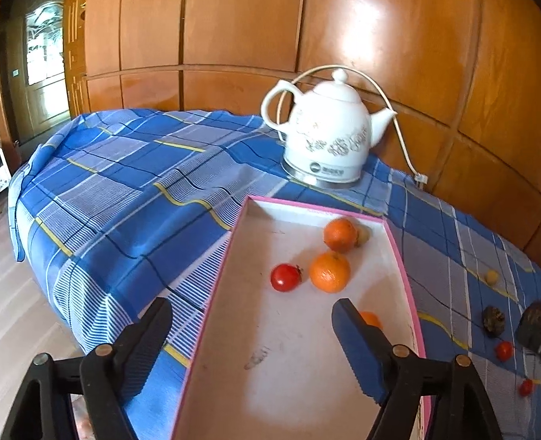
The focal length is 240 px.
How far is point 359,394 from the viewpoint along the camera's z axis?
150 mm

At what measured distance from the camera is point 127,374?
55mm

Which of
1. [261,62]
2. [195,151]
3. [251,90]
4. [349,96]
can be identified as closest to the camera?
[349,96]

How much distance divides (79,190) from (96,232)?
15.1 centimetres

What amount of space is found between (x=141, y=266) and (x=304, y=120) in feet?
1.024

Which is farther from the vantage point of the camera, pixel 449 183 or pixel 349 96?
pixel 449 183

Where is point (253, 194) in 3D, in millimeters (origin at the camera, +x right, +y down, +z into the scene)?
(-24, -38, 356)

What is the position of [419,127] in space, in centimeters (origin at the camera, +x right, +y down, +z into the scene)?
(33.5, -20.8, 43.5)

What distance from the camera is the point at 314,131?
0.354 meters

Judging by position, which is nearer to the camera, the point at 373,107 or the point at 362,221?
the point at 362,221

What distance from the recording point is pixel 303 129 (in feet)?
1.197

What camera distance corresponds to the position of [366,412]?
0.450 ft

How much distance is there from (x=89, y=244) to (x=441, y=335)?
15.98 inches

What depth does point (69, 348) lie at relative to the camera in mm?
517

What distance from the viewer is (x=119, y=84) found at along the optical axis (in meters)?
0.754

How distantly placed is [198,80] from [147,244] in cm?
60.7

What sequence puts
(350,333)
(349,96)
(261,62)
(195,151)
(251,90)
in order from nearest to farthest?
(350,333) → (349,96) → (195,151) → (261,62) → (251,90)

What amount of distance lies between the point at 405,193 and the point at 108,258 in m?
0.503

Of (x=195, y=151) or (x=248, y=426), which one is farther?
(x=195, y=151)

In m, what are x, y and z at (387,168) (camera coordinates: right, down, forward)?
(0.275, -0.124, 0.511)

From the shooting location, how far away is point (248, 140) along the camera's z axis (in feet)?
1.561

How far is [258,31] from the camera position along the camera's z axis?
1.535 feet

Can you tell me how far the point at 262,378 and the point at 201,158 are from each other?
0.343 meters
